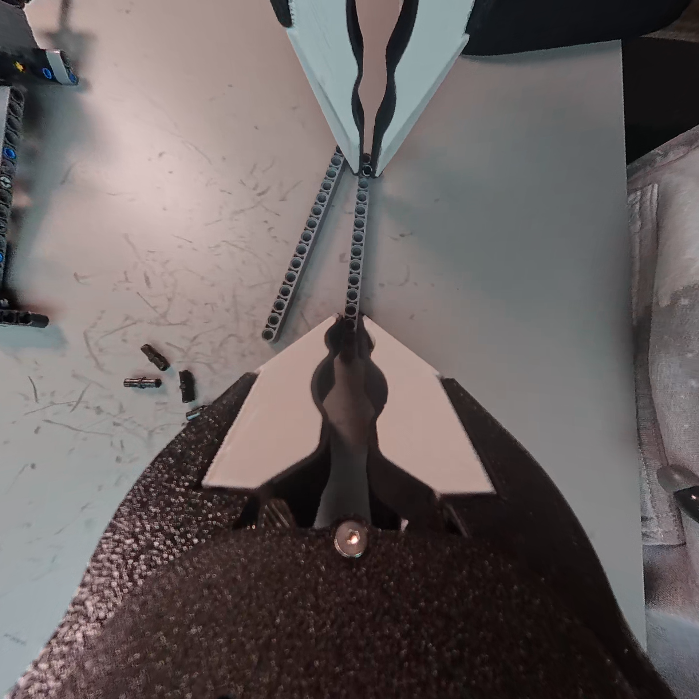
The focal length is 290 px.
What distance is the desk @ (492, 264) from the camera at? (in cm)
16.0 cm.
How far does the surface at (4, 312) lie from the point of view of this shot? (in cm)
14.4 cm.
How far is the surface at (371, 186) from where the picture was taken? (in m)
0.169 m.
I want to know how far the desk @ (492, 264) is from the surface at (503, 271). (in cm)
0.7 cm.
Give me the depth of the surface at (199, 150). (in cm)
17.4 cm.
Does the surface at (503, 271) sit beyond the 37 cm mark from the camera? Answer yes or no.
No.
